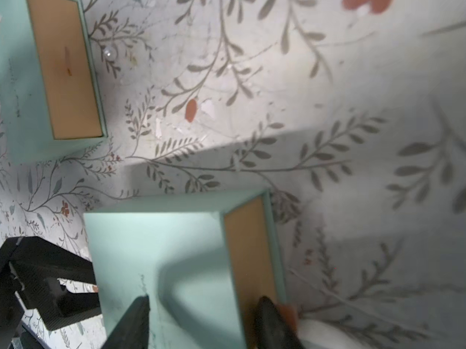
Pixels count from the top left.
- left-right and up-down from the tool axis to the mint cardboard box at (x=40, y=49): 9.8 cm to the left, 8.1 cm up
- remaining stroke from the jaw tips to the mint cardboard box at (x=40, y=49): 9.8 cm
